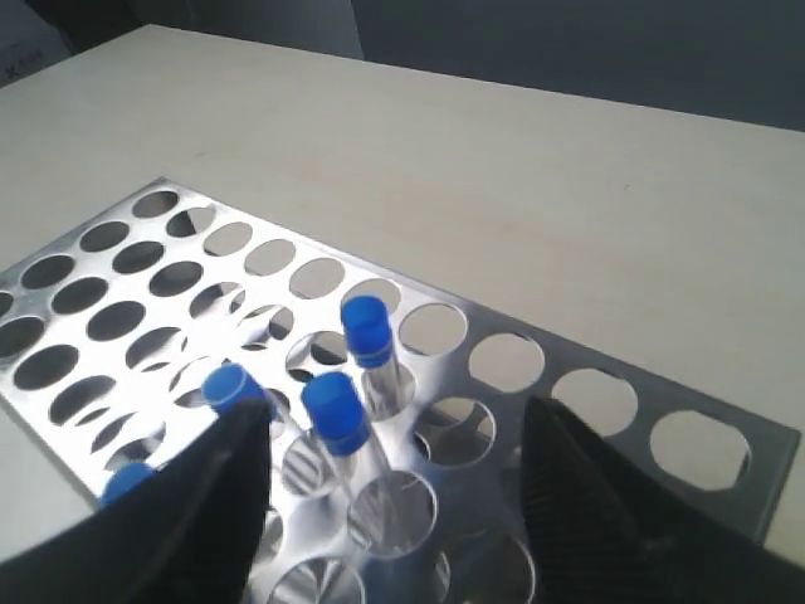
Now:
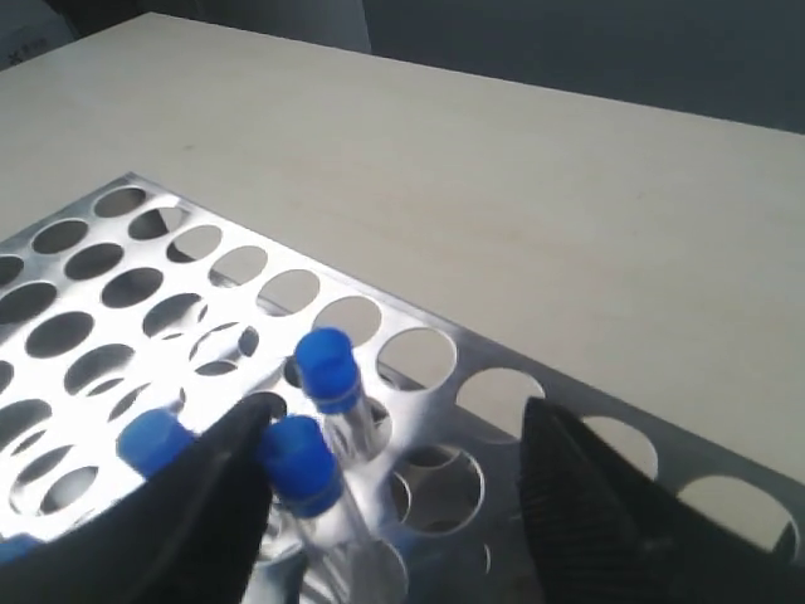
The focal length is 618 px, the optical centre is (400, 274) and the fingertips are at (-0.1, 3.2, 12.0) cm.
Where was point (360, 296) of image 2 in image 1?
[380, 278]
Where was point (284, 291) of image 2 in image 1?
[312, 277]
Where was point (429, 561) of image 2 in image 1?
[451, 492]
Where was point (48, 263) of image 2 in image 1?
[96, 260]
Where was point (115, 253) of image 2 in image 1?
[156, 249]
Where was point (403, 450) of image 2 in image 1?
[426, 402]
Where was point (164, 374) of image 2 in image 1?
[214, 349]
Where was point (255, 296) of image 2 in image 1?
[288, 282]
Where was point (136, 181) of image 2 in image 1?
[167, 185]
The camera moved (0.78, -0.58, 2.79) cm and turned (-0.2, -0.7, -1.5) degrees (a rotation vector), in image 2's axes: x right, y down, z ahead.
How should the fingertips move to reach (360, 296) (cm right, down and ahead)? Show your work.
In image 1: (380, 278)
Lens distortion: small
Without the rotation = (380, 278) rotated by (0.2, 0.7, 1.5) degrees = (387, 275)
Parallax in x = 387 - 360 = 27 px
Pixels from centre = 387 - 400 = -13 px
Depth = (focal length * move right - pixels from centre * move ahead) / parallax = (618 * 0.78 - (-13) * 2.79) / 27 = (482.04 - (-36.27)) / 27 = 518.31 / 27 = 19.2 cm
Right of the camera = (x - centre x) * depth / focal length = (360 - 400) * 19.2 / 618 = -1.2 cm
Down from the camera = (y - centre y) * depth / focal length = (296 - 274) * 19.2 / 618 = 0.7 cm
From the fingertips = (right, down, depth) - fingertips = (-1.2, 0.7, 19.2) - (-0.1, 3.2, 12.0) = (-1.1, -2.5, 7.2) cm
Would closing now pinch that exact spot? no
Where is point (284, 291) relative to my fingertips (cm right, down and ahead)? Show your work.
In image 1: (312, 277)
Lens distortion: small
Without the rotation = (312, 277) rotated by (0.2, 0.7, 1.5) degrees = (320, 273)
Parallax in x = 320 - 284 = 36 px
Pixels from centre = 320 - 400 = -80 px
Depth = (focal length * move right - pixels from centre * move ahead) / parallax = (618 * 0.78 - (-80) * 2.79) / 36 = (482.04 - (-223.2)) / 36 = 705.24 / 36 = 19.6 cm
Right of the camera = (x - centre x) * depth / focal length = (284 - 400) * 19.6 / 618 = -3.7 cm
Down from the camera = (y - centre y) * depth / focal length = (291 - 274) * 19.6 / 618 = 0.5 cm
From the fingertips = (right, down, depth) - fingertips = (-3.7, 0.5, 19.6) - (-0.1, 3.2, 12.0) = (-3.6, -2.7, 7.6) cm
Would closing now pinch that exact spot? no
